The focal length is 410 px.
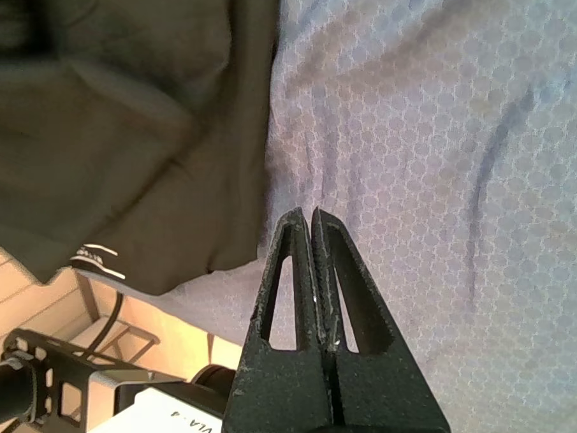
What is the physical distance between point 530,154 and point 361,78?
0.264 feet

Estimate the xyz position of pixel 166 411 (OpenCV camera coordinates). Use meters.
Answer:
(-0.154, 0.243, 0.504)

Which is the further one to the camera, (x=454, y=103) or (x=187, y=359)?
(x=187, y=359)

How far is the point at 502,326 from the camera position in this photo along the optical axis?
0.692 feet

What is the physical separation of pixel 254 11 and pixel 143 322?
146.4 cm

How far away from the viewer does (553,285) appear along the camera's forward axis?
0.192 meters

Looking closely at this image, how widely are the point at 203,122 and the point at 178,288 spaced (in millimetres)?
180

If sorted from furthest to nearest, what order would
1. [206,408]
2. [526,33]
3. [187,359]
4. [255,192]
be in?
[187,359] → [206,408] → [255,192] → [526,33]

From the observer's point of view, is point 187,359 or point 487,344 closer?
point 487,344

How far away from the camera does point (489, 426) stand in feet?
0.803

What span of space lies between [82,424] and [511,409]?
58.3 centimetres

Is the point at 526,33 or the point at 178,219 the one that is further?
the point at 178,219

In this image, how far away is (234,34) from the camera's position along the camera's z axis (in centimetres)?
19.4

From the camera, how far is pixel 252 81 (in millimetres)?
200

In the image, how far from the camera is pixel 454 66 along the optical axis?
17.6 centimetres

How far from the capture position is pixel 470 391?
241 mm

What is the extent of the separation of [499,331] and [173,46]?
0.218 metres

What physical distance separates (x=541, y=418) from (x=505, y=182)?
5.38 inches

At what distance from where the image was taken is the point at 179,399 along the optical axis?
1.741 feet

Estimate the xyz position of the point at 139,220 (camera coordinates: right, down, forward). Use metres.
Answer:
(-0.102, 0.003, 0.276)

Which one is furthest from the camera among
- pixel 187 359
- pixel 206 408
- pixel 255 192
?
pixel 187 359

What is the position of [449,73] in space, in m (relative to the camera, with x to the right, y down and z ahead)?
(0.069, -0.061, 0.179)

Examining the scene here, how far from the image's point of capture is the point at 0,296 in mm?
1257
